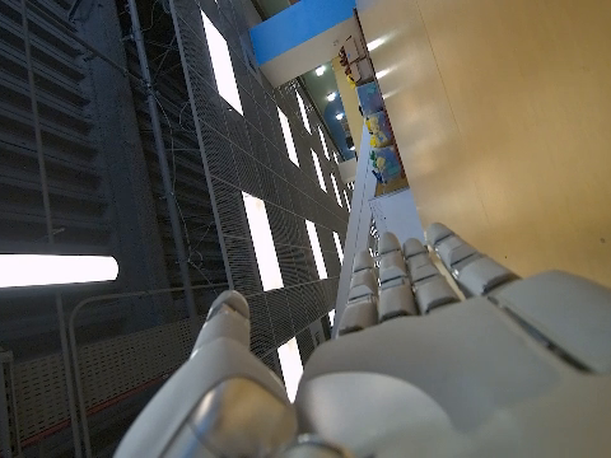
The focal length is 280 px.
lens-to-point at [64, 415] distance - 1.45 meters
distance from the point at [94, 312] to the point at [127, 353] - 0.35 meters
estimated depth of the point at [94, 225] - 2.93 meters
the point at [94, 312] depth estimate - 1.91 meters
closer to viewer the point at [456, 88] vs the point at [127, 353] - The point at [456, 88]
the point at [271, 323] camera range - 3.18 meters
dist the point at [274, 293] to the point at [64, 415] - 2.18 meters
d(the point at [271, 323], the point at [456, 88]) - 3.10 meters
